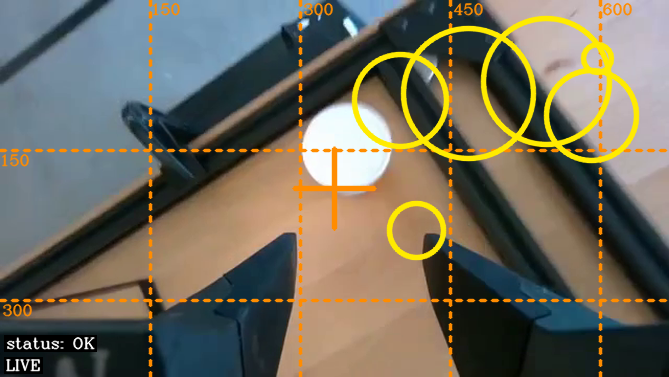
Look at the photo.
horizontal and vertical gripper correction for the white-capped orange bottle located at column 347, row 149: left 0.1 in, up 0.5 in
